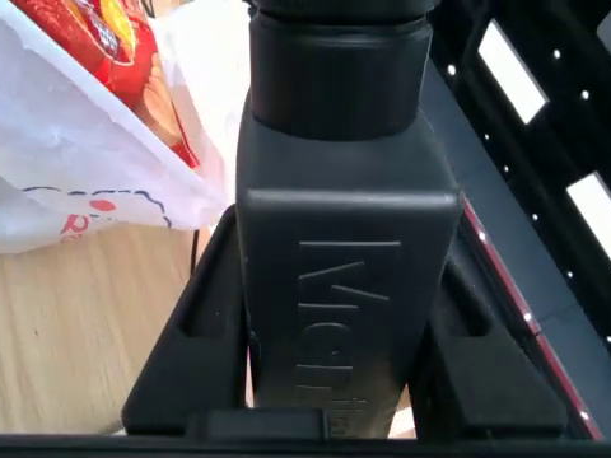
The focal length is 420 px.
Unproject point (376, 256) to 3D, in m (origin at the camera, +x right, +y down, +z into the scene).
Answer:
(0.011, 0.004, 0.065)

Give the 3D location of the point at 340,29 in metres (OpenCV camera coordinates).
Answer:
(0.005, -0.028, 0.060)

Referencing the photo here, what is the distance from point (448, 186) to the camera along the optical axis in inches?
2.42

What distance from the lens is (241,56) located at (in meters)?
0.25

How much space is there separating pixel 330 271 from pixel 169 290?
32.7cm

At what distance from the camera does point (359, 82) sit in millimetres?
63

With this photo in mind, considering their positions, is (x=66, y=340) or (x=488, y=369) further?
(x=66, y=340)

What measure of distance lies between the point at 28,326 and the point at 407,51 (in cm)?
21.7

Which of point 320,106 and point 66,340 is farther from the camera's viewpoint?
point 66,340

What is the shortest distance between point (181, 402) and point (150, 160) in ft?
0.48

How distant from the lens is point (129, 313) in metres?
0.29

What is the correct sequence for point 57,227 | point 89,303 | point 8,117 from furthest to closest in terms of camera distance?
1. point 89,303
2. point 57,227
3. point 8,117

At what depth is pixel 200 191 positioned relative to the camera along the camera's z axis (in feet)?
0.71

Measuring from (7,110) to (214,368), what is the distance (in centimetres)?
13.5

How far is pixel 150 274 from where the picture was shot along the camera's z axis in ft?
1.13

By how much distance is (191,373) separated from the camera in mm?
69

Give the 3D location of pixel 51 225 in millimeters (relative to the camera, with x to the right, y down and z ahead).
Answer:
(-122, -1, 196)

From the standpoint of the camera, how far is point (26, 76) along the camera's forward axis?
0.14m

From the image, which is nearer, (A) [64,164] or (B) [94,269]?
(A) [64,164]

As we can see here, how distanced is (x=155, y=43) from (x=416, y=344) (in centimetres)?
26.2

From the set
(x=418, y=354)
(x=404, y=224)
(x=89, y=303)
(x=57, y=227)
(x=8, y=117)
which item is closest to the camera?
(x=404, y=224)

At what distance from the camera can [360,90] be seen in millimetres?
64

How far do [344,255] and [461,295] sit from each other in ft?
0.13
